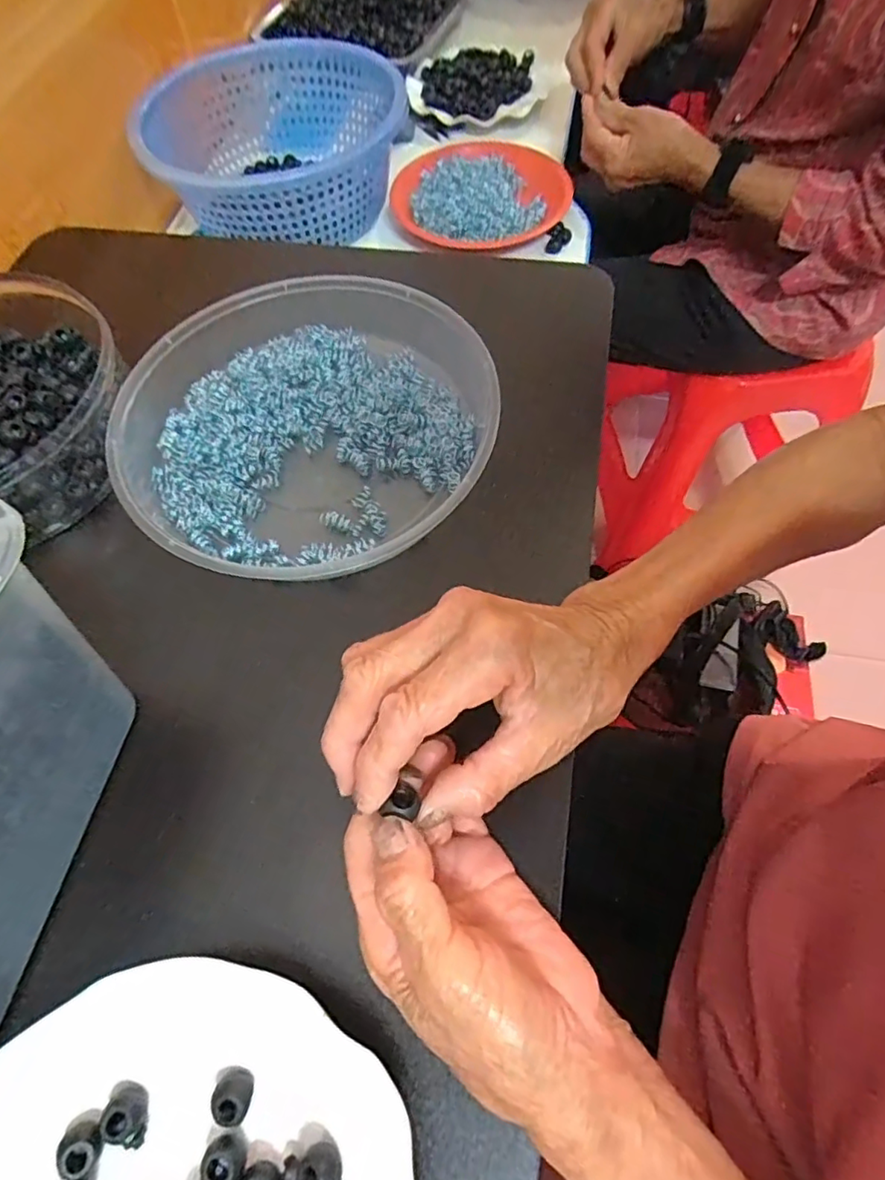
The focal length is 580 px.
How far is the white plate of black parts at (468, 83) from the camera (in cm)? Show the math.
Edge pixels: (405, 89), (546, 86)
Physical span: about 18.0 cm
Span in the image = sqrt((546 - 405)^2 + (89 - 86)^2) = 141 px
Distance from the camera = focal length * physical span / span in the image = 580 * 18.0 / 141 = 74.0 cm
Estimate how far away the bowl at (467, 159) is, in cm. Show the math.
Edge pixels: (388, 196), (573, 196)
Physical span: about 20.1 cm
Span in the image = 573 - 388 = 185 px
Distance from the camera = focal length * physical span / span in the image = 580 * 20.1 / 185 = 63.0 cm
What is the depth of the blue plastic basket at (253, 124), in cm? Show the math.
Edge pixels: (127, 131), (402, 131)
Physical span: about 29.6 cm
Span in the image = 402 - 127 = 275 px
Distance from the camera = focal length * physical span / span in the image = 580 * 29.6 / 275 = 62.4 cm
